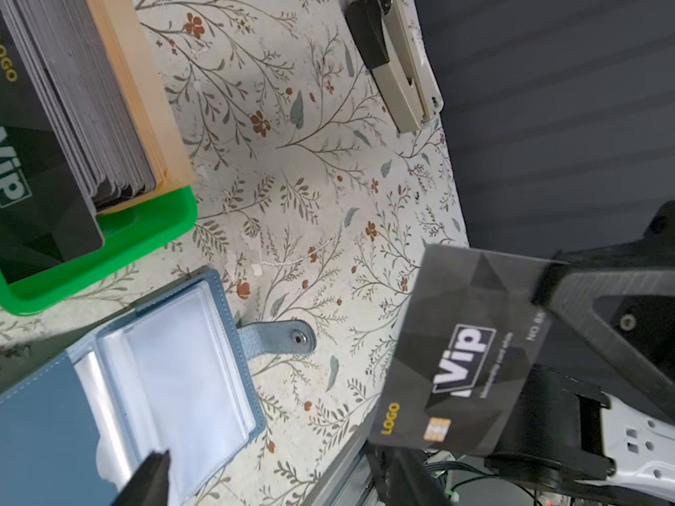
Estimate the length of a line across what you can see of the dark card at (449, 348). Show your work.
Real size ~ 5.2 cm
Opposite edges: (399, 333), (528, 372)
Apparent size = sqrt((528 - 399)**2 + (372 - 333)**2) = 135 px
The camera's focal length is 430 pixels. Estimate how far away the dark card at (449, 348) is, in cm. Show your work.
Distance = focal length * real size / apparent size = 430 * 5.2 / 135 = 16.6 cm
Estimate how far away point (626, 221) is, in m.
0.545
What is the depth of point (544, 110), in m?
0.566
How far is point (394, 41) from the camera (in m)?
0.459
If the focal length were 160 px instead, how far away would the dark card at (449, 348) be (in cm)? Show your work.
Distance = focal length * real size / apparent size = 160 * 5.2 / 135 = 6.2 cm
